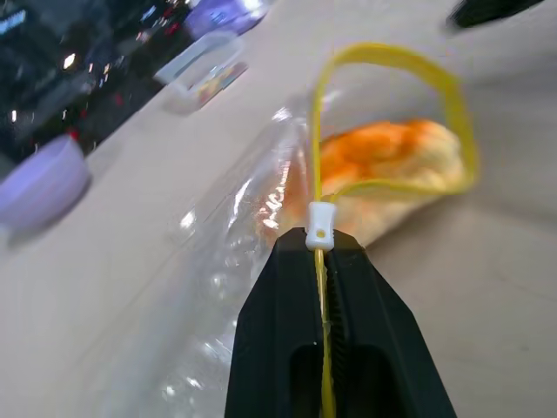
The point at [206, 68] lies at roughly 18.9 in from the camera.
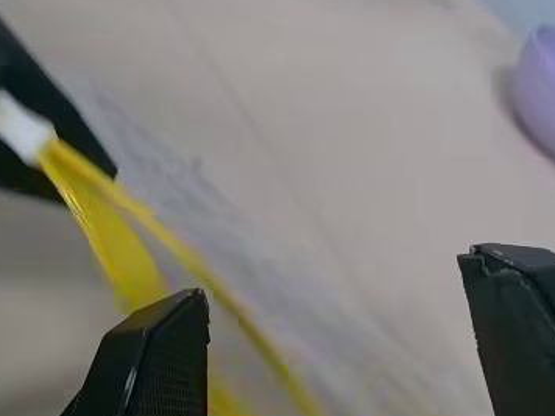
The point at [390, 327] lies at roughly 9.8 in from the camera.
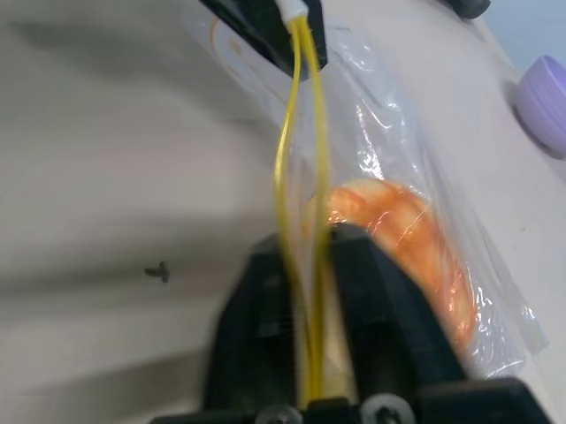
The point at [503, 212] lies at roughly 11.7 in from the camera.
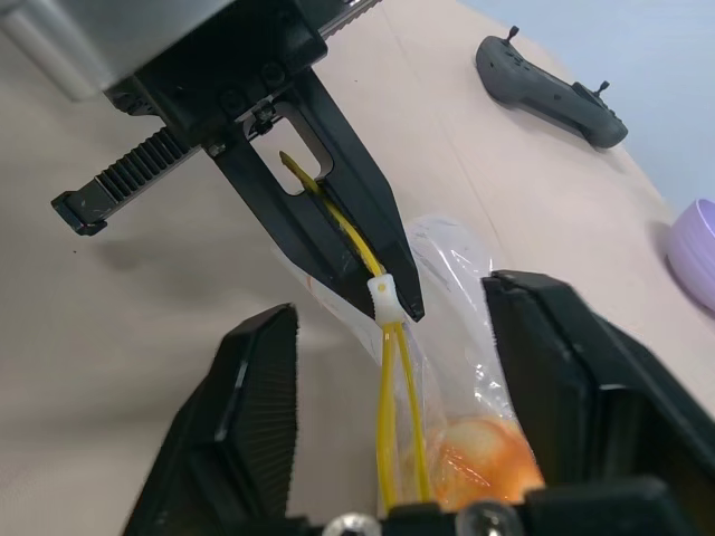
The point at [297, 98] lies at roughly 4.4 in from the camera.
